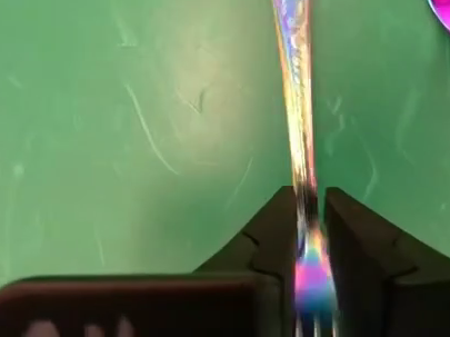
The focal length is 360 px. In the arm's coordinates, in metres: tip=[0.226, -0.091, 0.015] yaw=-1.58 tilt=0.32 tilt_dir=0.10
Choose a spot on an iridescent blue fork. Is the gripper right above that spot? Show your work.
Iridescent blue fork: at (291, 69)
Spot straight below the gripper: (307, 192)
Offset right in the image ≈ -0.005 m
Offset up in the image ≈ 0.043 m
Image right, in the arm's axes = (cos(yaw), sin(yaw)) = (cos(-1.58), sin(-1.58)) = (-0.009, -1.000)
Image up, in the arm's axes = (-sin(yaw), cos(yaw)) = (1.000, -0.009)
Move = offset right · image right + offset up · image up = -0.005 · (-0.009, -1.000) + 0.043 · (1.000, -0.009) = (0.043, 0.005) m
Goal = tip + move = (0.226, -0.091) + (0.043, 0.005) = (0.269, -0.086) m
Length of the move = √(0.043² + 0.005²) = 0.043 m
Lined up (within 0.02 m)? 0.043 ≥ 0.02, so no
